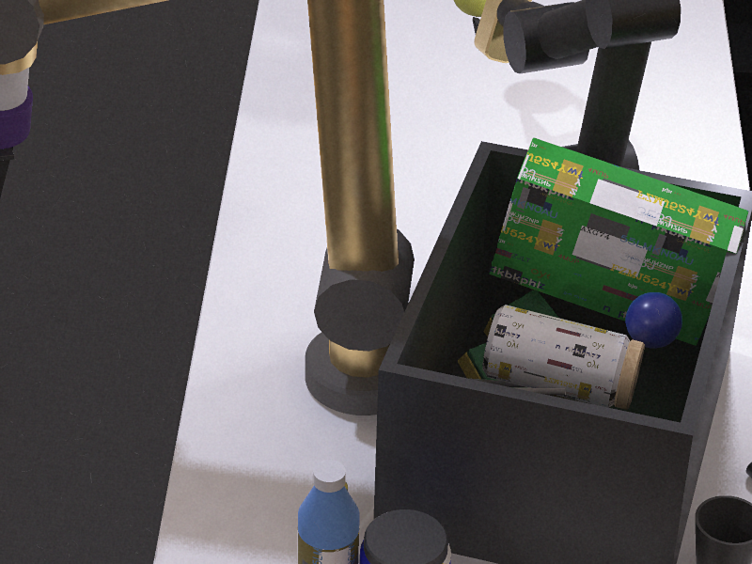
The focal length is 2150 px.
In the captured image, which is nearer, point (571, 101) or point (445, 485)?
point (445, 485)

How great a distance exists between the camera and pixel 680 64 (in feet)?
9.431

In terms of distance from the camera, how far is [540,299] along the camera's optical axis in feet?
7.689

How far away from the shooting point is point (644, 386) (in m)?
2.352

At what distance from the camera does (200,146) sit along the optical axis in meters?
3.905

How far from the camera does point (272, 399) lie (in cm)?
232.5

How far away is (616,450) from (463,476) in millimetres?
161

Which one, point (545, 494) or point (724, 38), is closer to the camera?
point (545, 494)

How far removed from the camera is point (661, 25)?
7.310 feet

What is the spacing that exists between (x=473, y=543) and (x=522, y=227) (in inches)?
13.58

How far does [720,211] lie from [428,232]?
45.6cm

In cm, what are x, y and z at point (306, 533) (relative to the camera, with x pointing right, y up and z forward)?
(-6.4, -23.3, 199.6)

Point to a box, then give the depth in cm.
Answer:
(614, 237), 222.4 cm

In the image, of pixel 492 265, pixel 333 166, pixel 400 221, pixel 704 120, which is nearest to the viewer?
pixel 333 166

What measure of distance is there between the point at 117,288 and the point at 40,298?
12.8 centimetres

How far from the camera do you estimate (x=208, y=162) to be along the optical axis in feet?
12.684

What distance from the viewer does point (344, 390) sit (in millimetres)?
2288

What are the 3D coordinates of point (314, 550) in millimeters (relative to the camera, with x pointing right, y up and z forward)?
(-57, -250, 2002)

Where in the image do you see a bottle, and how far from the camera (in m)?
(328,519), 1.982 m
